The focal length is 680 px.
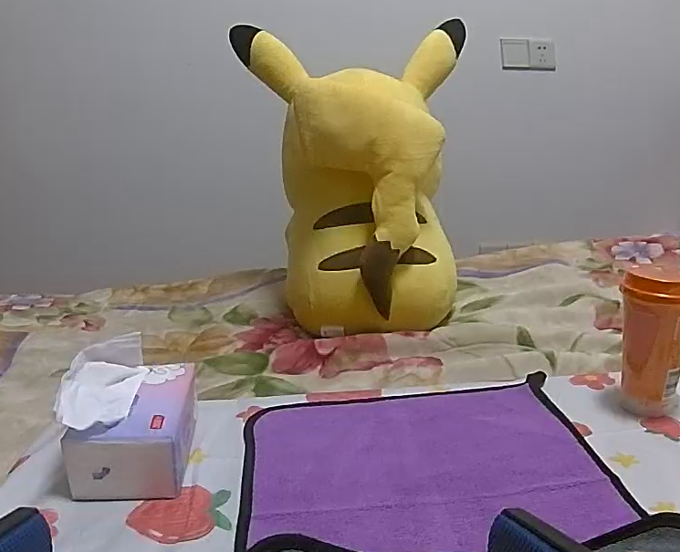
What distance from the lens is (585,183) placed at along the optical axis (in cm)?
200.3

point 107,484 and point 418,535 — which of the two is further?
point 107,484

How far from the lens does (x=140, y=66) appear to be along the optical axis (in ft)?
5.785

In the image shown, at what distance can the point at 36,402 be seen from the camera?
0.714 metres

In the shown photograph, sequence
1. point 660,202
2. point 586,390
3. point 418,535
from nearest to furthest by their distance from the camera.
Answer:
point 418,535 → point 586,390 → point 660,202

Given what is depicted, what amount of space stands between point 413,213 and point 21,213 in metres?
1.384

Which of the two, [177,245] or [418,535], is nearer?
[418,535]

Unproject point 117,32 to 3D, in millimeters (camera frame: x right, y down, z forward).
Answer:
(-597, -690, 1730)

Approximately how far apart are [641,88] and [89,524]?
2028mm

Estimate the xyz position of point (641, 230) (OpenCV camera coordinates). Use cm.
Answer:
(98.0, -16.8, 206.0)

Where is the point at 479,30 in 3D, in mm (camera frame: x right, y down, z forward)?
(411, -716, 1857)

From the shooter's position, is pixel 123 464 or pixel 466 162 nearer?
pixel 123 464

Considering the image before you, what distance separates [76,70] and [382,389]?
1.444 meters

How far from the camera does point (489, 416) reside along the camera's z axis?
62.4cm

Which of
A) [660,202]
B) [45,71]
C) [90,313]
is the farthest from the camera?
[660,202]

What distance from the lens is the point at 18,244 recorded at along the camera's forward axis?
72.13 inches

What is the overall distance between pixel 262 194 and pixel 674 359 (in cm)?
143.6

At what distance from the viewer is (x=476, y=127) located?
1.927 metres

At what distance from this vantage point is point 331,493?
49.9cm

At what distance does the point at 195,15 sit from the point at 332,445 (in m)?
1.510

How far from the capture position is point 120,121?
5.884 ft

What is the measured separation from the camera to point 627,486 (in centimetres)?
49.4

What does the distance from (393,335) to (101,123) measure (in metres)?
1.267
